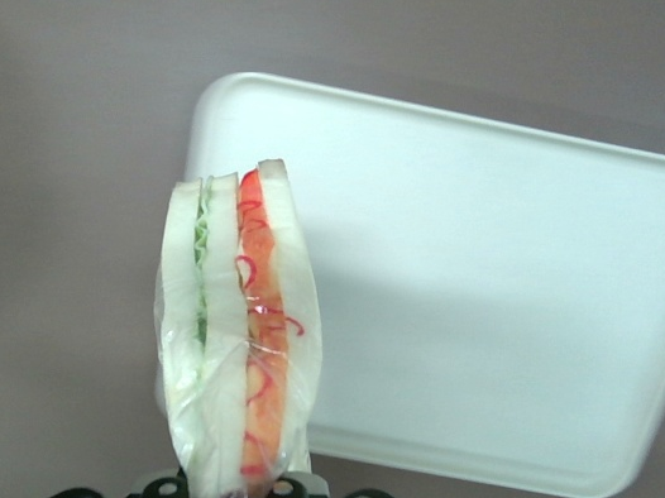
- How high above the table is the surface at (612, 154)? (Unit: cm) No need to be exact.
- It's 0 centimetres up.
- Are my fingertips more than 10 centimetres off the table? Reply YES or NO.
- YES
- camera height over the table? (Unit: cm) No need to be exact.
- The camera is at 36 centimetres.
